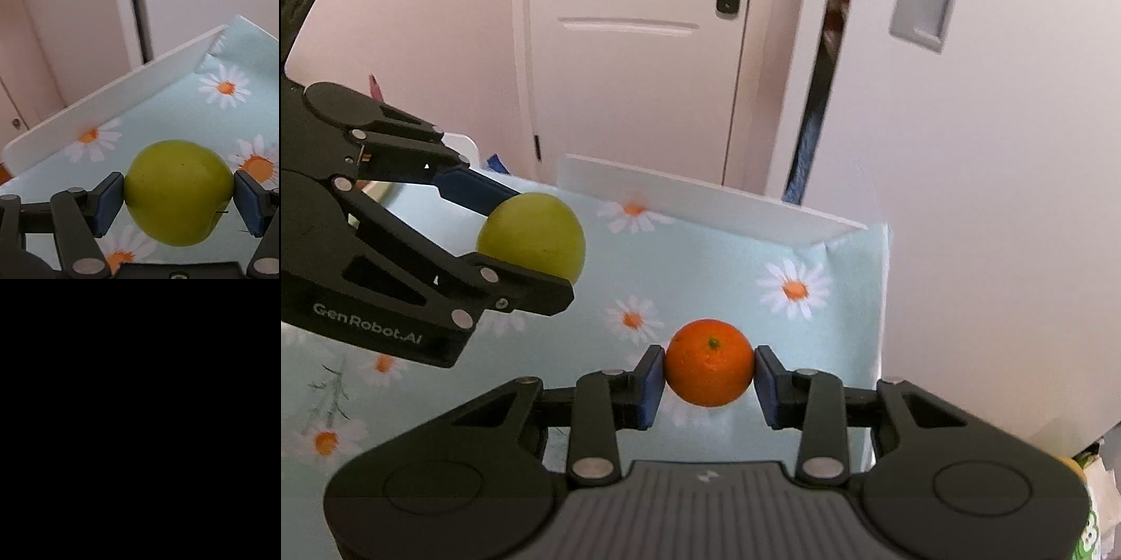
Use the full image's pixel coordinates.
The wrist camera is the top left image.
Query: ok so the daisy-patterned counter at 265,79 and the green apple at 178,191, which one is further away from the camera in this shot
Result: The daisy-patterned counter.
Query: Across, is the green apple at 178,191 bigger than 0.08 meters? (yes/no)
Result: No.
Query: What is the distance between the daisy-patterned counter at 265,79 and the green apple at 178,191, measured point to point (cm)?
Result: ~20.9 centimeters.
